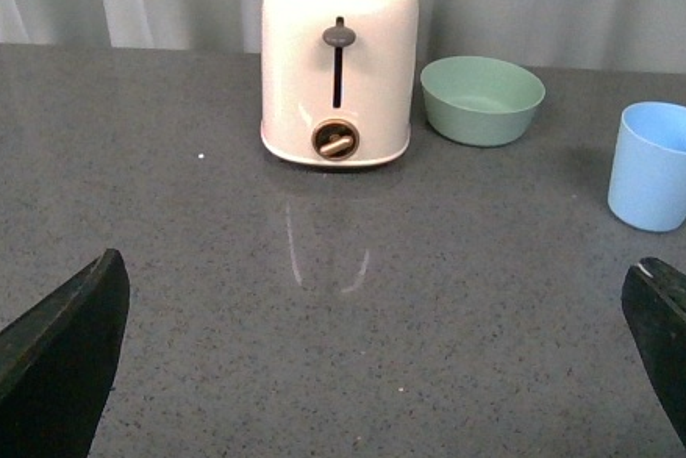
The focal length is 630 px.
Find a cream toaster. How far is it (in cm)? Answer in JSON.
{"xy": [335, 49], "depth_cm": 47.7}
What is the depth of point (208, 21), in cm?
77.9
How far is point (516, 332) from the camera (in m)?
0.404
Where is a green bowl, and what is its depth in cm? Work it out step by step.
Location: (483, 96)
Edges: (424, 101), (541, 101)
Size in pixels = 541 - 424 = 117 px
True size ≈ 11.5 cm
Distance = focal length × true size / size in pixels = 630 × 11.5 / 117 = 61.9 cm
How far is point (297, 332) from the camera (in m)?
0.402
